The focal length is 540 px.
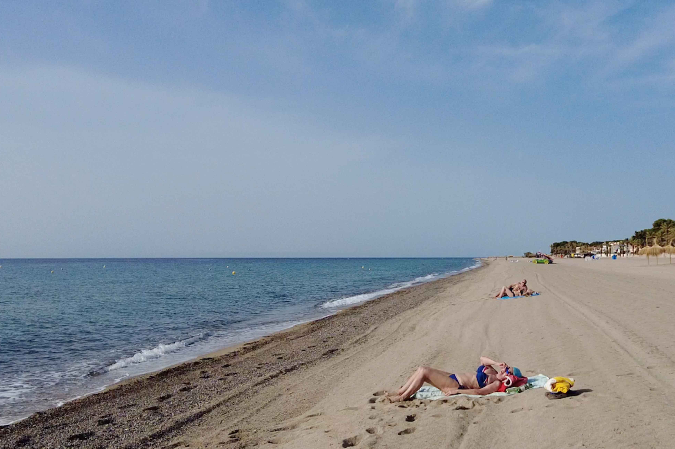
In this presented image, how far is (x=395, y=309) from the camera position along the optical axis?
24.2 m

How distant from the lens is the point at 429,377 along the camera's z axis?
24.6 feet

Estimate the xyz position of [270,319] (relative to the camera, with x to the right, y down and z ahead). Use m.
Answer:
(-3.01, 4.40, 24.72)

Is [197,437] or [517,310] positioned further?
[517,310]

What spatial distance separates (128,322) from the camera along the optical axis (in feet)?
78.8

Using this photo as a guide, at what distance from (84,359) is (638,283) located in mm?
24531

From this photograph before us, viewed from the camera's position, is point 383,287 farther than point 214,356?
Yes

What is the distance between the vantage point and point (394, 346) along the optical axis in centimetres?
1332

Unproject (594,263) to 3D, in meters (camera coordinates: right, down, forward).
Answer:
(35.87, 5.43, 71.70)

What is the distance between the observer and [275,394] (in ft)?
31.2

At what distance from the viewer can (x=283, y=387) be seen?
10.1 meters

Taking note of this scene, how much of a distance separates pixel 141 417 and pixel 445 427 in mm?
5295

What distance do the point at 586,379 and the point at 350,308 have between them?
66.8 ft

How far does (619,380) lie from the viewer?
7.13 metres

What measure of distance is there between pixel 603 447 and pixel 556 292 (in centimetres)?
2062

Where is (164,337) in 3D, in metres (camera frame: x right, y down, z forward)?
(-6.07, 4.07, 19.47)

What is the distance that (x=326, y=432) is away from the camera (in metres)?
6.39

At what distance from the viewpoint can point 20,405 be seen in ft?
34.8

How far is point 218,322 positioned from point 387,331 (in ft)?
31.4

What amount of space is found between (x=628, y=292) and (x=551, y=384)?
17.2 meters

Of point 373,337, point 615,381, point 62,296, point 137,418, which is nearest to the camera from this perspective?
point 615,381

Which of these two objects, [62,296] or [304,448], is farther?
[62,296]

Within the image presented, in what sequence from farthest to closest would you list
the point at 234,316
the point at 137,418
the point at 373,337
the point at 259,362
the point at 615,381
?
the point at 234,316
the point at 373,337
the point at 259,362
the point at 137,418
the point at 615,381
